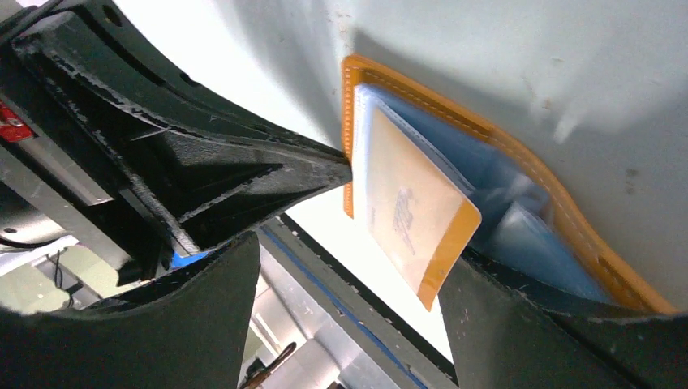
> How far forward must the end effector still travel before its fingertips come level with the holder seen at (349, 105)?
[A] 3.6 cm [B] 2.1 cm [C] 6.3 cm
[A]
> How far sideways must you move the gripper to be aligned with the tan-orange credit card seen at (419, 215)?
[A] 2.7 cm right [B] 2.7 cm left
[A]
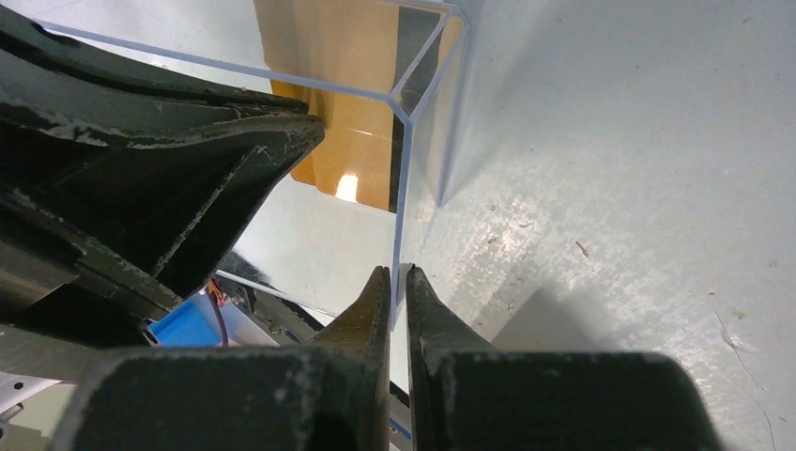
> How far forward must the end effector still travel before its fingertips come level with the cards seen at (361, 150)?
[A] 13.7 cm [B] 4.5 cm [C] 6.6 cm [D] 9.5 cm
[B]
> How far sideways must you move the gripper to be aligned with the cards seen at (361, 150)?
1.5 cm left
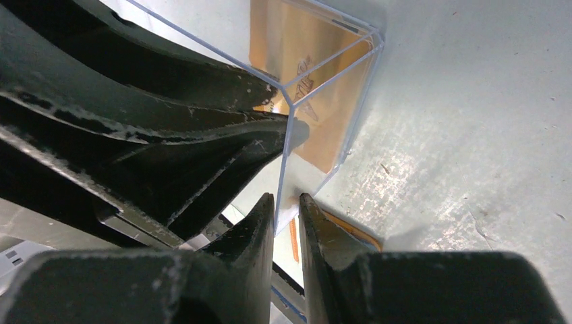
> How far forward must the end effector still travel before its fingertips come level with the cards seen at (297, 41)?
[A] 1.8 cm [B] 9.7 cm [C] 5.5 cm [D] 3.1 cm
[C]
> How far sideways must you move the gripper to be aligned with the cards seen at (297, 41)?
0.5 cm right
